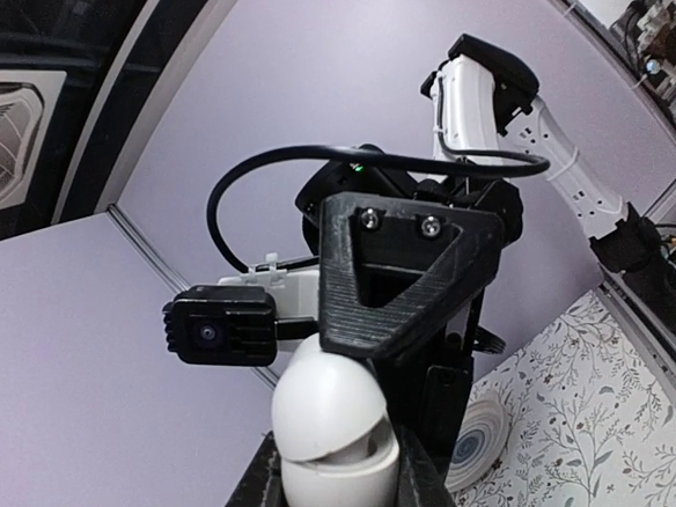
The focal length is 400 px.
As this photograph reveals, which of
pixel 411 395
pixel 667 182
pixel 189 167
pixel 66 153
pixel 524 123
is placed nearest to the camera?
pixel 411 395

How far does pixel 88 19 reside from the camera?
146.9cm

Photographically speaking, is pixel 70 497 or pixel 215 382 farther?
pixel 215 382

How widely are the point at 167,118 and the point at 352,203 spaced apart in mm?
877

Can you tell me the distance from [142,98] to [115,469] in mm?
2263

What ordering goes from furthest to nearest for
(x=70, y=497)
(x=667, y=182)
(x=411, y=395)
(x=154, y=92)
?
(x=154, y=92)
(x=667, y=182)
(x=70, y=497)
(x=411, y=395)

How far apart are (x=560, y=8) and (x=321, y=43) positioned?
0.463 metres

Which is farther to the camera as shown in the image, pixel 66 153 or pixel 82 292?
pixel 66 153

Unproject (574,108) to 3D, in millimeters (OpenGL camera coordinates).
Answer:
(429, 262, -594)

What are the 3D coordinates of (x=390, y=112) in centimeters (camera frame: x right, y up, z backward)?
(9.8, 26.2, -69.9)

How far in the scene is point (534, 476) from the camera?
1.353ft

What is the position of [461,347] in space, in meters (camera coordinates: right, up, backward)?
(0.053, -0.041, -0.163)

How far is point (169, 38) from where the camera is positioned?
1953 mm

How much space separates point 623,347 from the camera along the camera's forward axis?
0.445m

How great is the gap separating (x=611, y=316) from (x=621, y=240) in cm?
17.0

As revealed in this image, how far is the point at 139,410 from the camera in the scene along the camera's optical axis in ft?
2.189

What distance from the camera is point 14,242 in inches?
27.17

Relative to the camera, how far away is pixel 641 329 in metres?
0.434

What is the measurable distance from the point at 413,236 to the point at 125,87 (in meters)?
2.432

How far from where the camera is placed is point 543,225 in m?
0.667

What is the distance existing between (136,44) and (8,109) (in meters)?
0.795

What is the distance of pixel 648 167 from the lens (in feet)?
1.885
